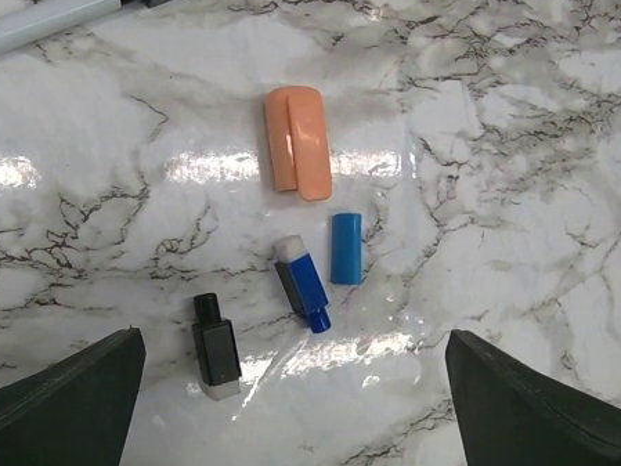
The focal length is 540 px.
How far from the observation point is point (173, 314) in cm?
20.4

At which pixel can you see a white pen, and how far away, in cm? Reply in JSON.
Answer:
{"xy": [17, 28], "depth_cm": 18.1}

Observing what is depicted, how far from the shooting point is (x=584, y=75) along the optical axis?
0.310m

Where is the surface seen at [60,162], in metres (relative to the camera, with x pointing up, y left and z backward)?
(0.024, 0.086, -0.188)

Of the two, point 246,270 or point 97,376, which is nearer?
point 97,376

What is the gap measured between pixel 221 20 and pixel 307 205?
79 mm

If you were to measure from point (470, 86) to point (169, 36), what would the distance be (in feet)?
0.481

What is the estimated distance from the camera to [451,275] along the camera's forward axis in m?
0.265

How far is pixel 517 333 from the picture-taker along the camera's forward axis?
285mm

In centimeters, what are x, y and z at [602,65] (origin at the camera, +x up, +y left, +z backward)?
(9.6, -16.9, -31.7)

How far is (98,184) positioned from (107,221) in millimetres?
13

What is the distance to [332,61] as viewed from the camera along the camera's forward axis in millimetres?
237

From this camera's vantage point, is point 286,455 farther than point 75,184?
Yes

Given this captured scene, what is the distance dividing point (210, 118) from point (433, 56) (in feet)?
0.378

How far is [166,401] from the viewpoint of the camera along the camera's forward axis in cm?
20.2

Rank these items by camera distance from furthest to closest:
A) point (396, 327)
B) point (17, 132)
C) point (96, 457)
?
point (396, 327), point (17, 132), point (96, 457)

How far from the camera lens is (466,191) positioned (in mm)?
270

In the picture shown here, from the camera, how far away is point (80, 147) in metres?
0.191
